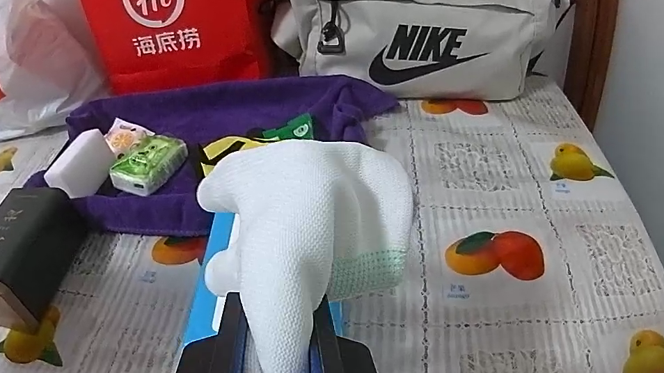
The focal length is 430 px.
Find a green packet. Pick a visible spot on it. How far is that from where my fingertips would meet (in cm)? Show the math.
Where the fingertips would meet: at (279, 314), depth ≈ 12.9 cm
Green packet: at (156, 158), depth ≈ 42.7 cm
Forward = object depth - fingertip depth = 42.7 - 12.9 = 29.8 cm
Right of the fingertips ≈ -12.3 cm
Down from the fingertips ≈ -7.6 cm
Distance = √(forward² + right² + down²) = √(29.8² + (-12.3)² + (-7.6)²) = 33.1 cm
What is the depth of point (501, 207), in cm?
34.7
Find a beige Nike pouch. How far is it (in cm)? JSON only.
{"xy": [408, 19], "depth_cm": 43.7}
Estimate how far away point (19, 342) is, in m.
0.307
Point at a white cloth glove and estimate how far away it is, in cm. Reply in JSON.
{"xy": [323, 211], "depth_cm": 11.4}
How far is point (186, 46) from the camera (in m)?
0.517
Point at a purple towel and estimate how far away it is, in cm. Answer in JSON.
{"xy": [203, 113], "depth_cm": 52.7}
